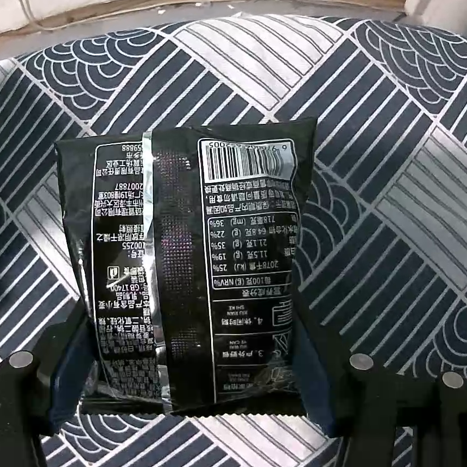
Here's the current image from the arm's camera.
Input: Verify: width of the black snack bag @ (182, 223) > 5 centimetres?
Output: Yes
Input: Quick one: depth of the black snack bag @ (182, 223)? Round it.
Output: 10 centimetres
